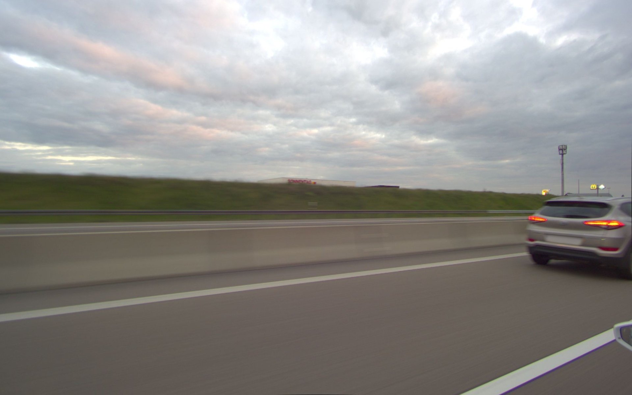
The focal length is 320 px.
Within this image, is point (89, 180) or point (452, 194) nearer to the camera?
point (89, 180)

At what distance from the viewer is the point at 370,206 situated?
36.6m

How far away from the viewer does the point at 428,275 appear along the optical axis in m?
6.53

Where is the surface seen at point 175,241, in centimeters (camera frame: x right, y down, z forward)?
(-264, 74, 599)

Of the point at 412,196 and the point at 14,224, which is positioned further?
the point at 412,196

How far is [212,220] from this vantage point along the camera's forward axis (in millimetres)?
24066

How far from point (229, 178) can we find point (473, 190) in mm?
39422

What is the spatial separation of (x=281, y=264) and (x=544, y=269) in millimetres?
4672

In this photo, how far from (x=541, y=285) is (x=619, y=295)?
3.52ft

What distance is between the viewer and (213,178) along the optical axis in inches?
1238

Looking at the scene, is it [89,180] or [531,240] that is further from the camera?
[89,180]

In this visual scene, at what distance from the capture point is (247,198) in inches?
1196

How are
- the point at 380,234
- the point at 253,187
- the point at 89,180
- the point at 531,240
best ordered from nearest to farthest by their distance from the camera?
the point at 531,240
the point at 380,234
the point at 89,180
the point at 253,187

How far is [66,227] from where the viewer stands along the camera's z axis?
16730mm

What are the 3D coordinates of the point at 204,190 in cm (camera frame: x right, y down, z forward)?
(-1033, -82, 2951)

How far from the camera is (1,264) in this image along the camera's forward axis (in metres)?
4.72

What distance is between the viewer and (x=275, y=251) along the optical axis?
6.92 meters

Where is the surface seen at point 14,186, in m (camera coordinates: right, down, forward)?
(-21.43, -0.90, 22.86)

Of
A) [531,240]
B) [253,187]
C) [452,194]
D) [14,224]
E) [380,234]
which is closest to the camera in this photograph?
[531,240]

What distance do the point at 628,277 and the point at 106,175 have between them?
32312 mm

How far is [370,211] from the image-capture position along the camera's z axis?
3101cm

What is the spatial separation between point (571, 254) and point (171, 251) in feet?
22.4

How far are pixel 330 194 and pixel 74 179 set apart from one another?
23.0m
